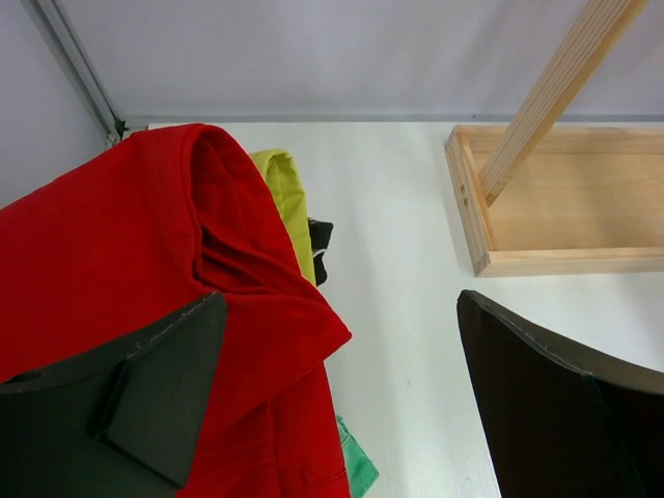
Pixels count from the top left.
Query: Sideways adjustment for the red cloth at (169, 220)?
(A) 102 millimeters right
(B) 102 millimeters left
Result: B
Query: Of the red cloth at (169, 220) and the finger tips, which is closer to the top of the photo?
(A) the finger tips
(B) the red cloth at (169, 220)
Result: B
